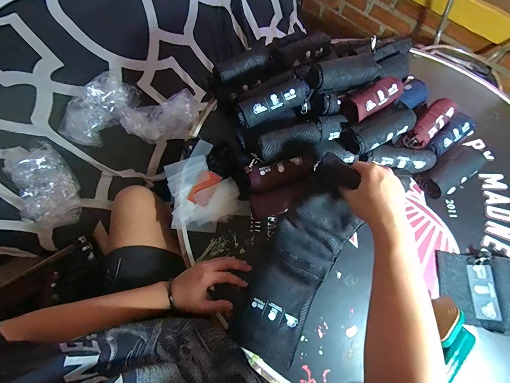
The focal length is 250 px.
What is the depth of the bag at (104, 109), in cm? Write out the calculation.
Edges: (122, 81), (68, 140)
True size ≈ 30.8 cm
Size in pixels = √((122 - 68)² + (140 - 81)²) = 80 px
Distance from the camera = focal length × true size / size in pixels = 250 × 30.8 / 80 = 96.2 cm
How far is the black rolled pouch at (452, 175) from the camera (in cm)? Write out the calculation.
Edges: (427, 195), (483, 152)
True size ≈ 16.9 cm
Size in pixels = √((483 - 427)² + (195 - 152)²) = 71 px
Distance from the camera = focal length × true size / size in pixels = 250 × 16.9 / 71 = 59.5 cm
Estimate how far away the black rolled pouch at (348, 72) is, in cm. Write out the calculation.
Edges: (306, 80), (380, 66)
True size ≈ 16.5 cm
Size in pixels = √((380 - 306)² + (80 - 66)²) = 75 px
Distance from the camera = focal length × true size / size in pixels = 250 × 16.5 / 75 = 55.0 cm
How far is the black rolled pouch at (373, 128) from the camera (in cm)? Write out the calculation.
Edges: (345, 147), (413, 110)
True size ≈ 17.3 cm
Size in pixels = √((413 - 345)² + (147 - 110)²) = 77 px
Distance from the camera = focal length × true size / size in pixels = 250 × 17.3 / 77 = 56.2 cm
